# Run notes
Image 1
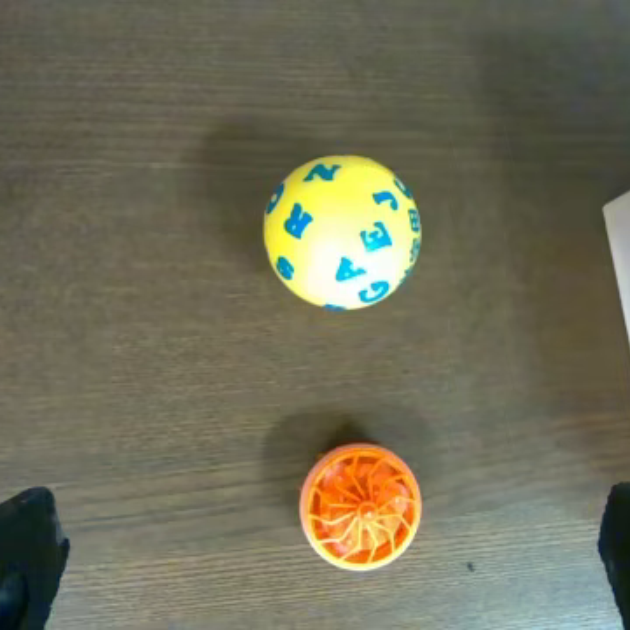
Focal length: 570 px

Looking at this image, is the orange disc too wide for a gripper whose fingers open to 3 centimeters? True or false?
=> True.
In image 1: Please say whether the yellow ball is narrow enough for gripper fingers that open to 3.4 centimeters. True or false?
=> False.
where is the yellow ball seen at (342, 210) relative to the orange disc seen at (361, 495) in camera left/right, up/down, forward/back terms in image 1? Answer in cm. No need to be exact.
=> Left: 1 centimeter; up: 11 centimeters; back: 2 centimeters.
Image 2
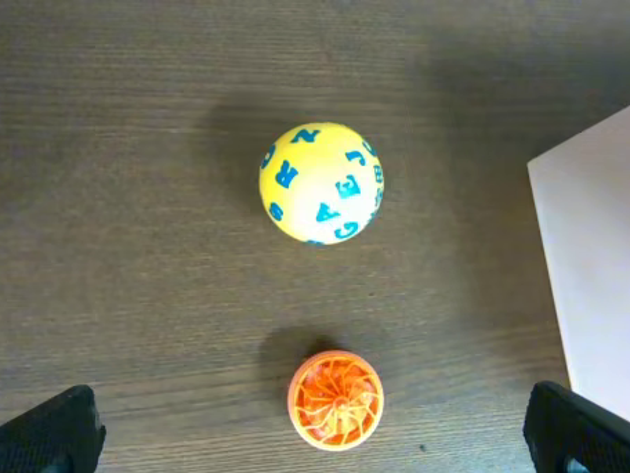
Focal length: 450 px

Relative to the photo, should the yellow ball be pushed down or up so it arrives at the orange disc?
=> Down.
